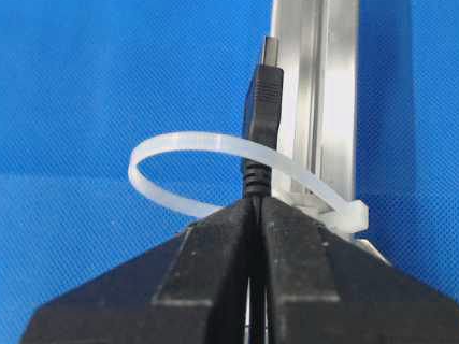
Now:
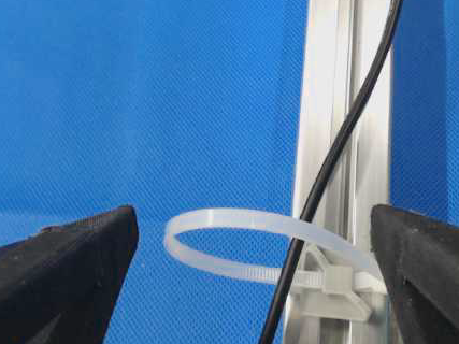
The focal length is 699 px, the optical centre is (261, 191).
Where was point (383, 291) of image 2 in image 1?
[349, 230]
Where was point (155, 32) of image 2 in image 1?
[127, 3]
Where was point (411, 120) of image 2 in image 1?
[378, 82]
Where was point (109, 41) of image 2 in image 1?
[81, 11]
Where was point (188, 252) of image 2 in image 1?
[155, 187]
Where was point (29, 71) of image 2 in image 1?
[1, 40]
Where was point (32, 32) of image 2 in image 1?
[5, 3]
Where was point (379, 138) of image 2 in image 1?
[346, 90]
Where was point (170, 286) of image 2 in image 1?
[141, 242]
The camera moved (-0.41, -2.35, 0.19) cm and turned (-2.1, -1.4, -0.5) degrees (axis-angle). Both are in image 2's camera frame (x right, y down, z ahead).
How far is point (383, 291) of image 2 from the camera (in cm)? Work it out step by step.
In image 1: (349, 230)
Lens distortion: small
Corrected for the turn = (349, 230) rotated by (2.1, 1.4, 0.5) degrees = (366, 205)
Disparity in y = 205 - 291 = -86 px
Pixels from centre = 205 - 191 = 14 px
Depth = (focal length * move down - pixels from centre * move ahead) / disparity = (699 * (-2.35) - 14 * 0.19) / (-86) = (-1642.65 - 2.66) / (-86) = -1645.31 / (-86) = 19.1 cm
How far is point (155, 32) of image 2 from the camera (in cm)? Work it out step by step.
In image 1: (127, 3)
Lens distortion: small
Corrected for the turn = (127, 3) rotated by (2.1, 1.4, 0.5) degrees = (145, -25)
Disparity in y = -25 - 32 = -57 px
Pixels from centre = -25 - 191 = -216 px
Depth = (focal length * move down - pixels from centre * move ahead) / disparity = (699 * (-2.35) - (-216) * 0.19) / (-57) = (-1642.65 - (-41.04)) / (-57) = -1601.61 / (-57) = 28.1 cm
